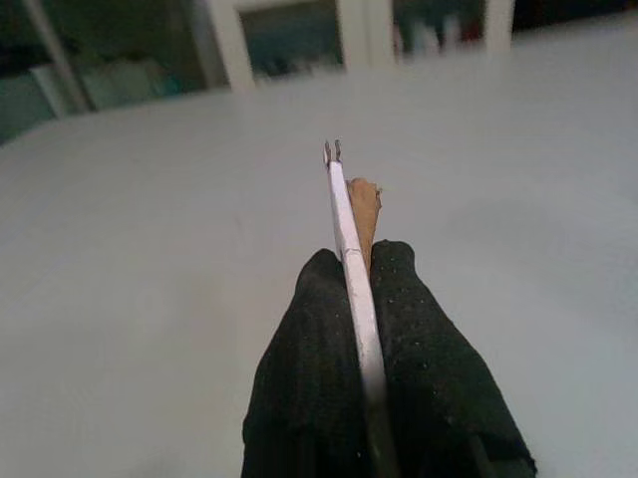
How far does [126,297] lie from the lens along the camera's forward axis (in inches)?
9.89

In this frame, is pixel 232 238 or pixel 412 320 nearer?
pixel 412 320

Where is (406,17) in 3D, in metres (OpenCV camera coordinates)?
(0.218, -0.579, 1.043)

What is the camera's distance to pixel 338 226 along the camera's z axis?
0.323 feet

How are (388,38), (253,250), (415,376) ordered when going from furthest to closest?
(388,38)
(253,250)
(415,376)

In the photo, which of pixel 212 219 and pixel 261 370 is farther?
pixel 212 219

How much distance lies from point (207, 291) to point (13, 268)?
7.10 inches

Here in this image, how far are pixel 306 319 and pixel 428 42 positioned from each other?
3.931 ft

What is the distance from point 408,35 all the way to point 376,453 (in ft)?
3.90

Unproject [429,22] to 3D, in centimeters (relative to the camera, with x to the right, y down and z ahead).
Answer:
(28.1, -57.4, 105.8)

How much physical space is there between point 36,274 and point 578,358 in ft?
1.12

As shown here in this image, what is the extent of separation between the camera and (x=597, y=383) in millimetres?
154

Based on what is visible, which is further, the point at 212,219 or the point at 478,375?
the point at 212,219

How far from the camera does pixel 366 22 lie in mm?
1008

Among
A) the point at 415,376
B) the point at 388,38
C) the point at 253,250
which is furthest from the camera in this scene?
the point at 388,38

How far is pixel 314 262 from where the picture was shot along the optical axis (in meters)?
0.09

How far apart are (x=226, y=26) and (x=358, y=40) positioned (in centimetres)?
33.1

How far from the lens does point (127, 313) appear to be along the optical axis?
9.36 inches

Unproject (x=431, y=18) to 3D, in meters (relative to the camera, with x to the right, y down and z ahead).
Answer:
(0.285, -0.580, 1.050)

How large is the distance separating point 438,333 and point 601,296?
16.9 centimetres

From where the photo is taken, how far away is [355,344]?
0.07 metres

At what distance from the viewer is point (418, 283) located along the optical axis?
7.8 cm

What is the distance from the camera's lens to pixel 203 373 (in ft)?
0.62
